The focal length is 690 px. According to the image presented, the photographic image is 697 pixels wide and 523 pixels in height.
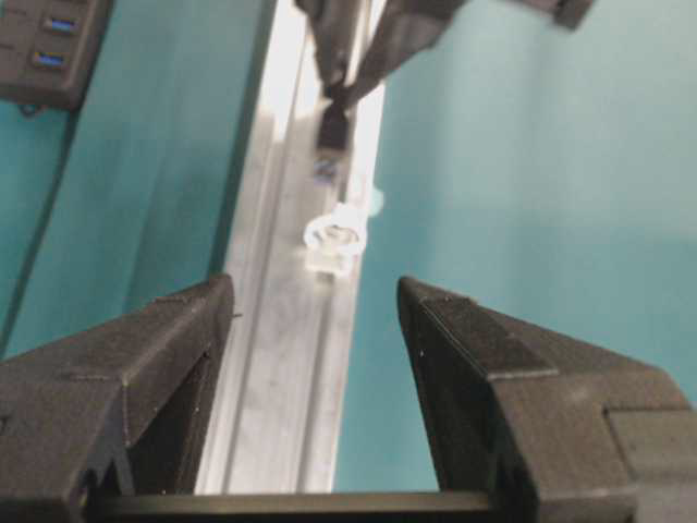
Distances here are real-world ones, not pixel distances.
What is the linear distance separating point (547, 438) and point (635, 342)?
0.303 m

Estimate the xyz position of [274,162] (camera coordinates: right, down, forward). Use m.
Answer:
(-0.029, -0.045, 0.334)

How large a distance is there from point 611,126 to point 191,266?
0.799 feet

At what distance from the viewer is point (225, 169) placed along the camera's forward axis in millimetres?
347

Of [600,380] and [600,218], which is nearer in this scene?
[600,380]

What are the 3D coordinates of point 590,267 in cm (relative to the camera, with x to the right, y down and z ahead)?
(13.2, 0.5, 35.8)

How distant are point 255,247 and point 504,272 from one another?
12.7cm

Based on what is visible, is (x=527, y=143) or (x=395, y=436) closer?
(x=395, y=436)

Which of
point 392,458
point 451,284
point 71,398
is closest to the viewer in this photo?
point 71,398

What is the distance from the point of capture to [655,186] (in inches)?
14.92

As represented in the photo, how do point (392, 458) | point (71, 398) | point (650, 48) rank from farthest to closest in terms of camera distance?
1. point (650, 48)
2. point (392, 458)
3. point (71, 398)

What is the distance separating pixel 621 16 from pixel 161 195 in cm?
29.1

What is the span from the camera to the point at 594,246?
14.24 inches

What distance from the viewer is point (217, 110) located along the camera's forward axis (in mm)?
358

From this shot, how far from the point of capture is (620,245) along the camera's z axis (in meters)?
0.364

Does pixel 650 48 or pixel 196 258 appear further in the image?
pixel 650 48

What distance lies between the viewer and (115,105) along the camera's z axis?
0.352 meters

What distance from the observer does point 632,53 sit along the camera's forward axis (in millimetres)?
406

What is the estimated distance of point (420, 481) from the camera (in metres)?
0.310

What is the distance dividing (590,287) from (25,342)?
0.273m

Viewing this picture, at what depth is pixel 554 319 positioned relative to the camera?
1.133 ft

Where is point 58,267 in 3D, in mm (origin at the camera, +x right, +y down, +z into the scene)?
(-127, 5, 319)

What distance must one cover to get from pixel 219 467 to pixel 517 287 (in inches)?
6.67
